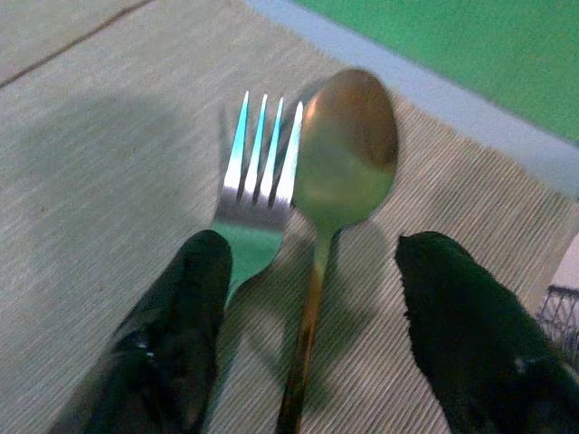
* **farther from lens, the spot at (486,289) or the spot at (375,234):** The spot at (375,234)
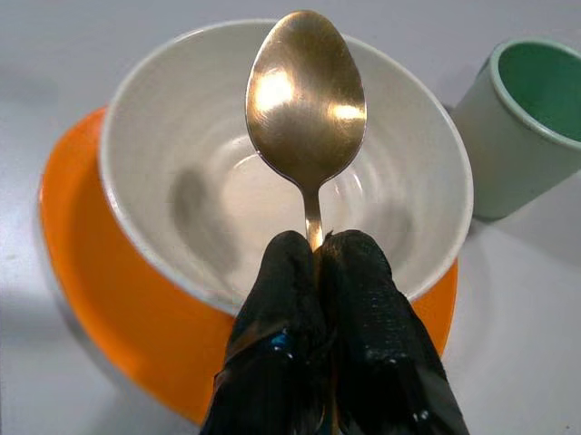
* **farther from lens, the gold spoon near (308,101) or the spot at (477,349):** The spot at (477,349)
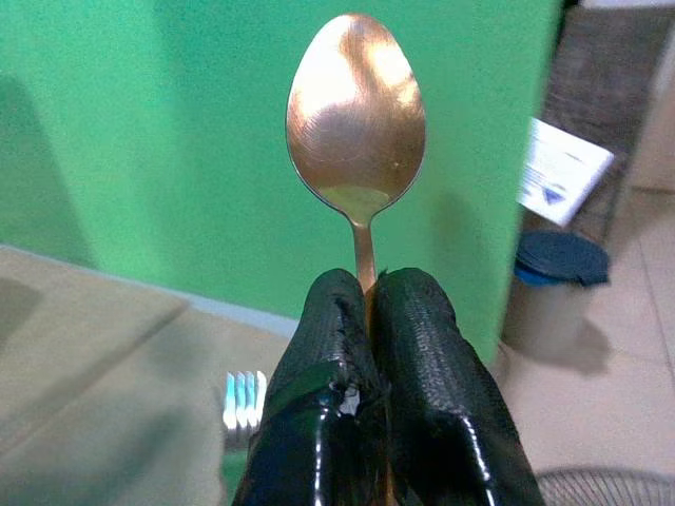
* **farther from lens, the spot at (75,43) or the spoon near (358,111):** The spot at (75,43)
